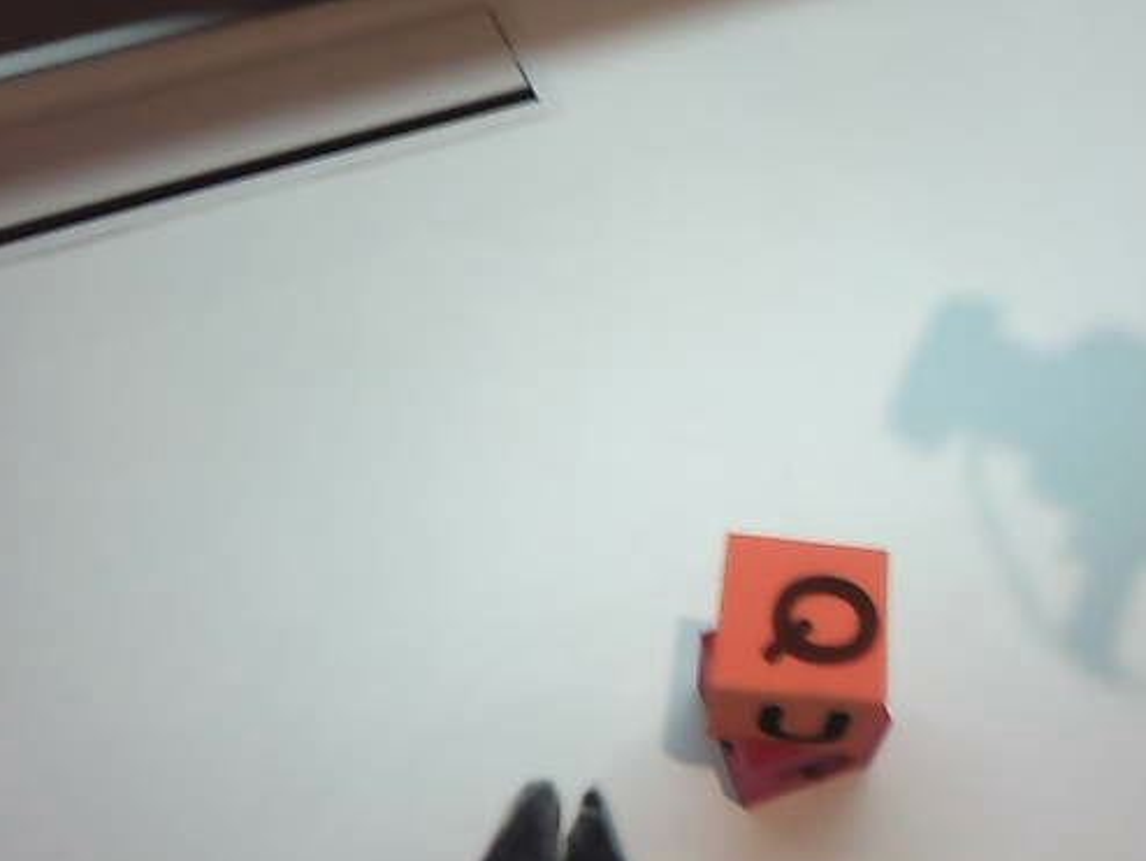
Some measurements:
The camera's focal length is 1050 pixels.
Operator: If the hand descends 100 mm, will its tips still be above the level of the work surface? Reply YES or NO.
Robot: YES
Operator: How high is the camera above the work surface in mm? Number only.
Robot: 404
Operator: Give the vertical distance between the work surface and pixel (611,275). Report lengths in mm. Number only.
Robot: 0
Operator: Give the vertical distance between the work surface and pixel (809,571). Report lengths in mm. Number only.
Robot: 101
